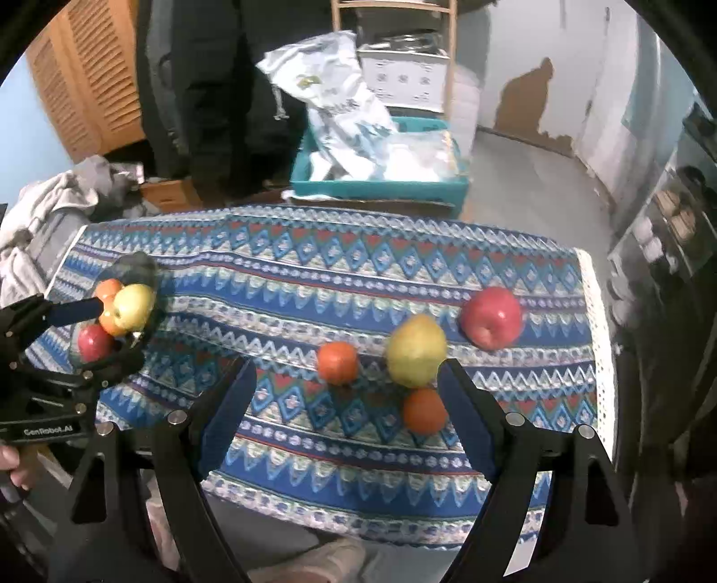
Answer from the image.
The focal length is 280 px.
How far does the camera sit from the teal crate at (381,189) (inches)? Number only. 19.4
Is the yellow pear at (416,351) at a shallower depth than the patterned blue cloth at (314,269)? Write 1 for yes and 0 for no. 1
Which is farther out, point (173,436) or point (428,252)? point (428,252)
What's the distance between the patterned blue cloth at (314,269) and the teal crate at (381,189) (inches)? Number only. 9.0
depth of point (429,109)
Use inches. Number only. 23.3
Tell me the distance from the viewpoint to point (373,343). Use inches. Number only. 12.6
